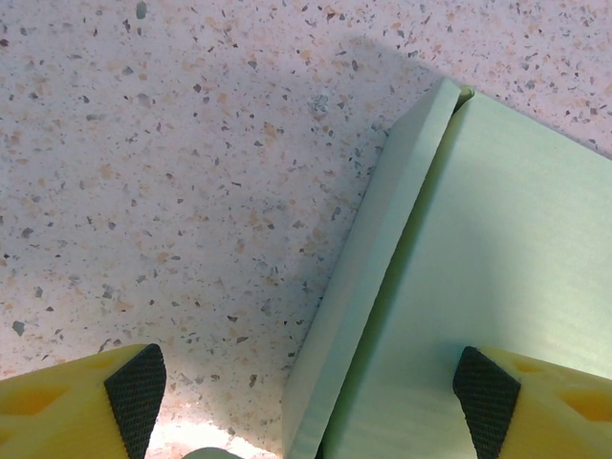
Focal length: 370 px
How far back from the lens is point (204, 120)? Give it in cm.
12.0 centimetres
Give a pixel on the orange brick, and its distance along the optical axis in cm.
not in this picture
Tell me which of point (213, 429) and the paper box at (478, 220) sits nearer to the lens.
the paper box at (478, 220)
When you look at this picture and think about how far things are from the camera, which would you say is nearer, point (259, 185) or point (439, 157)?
point (439, 157)
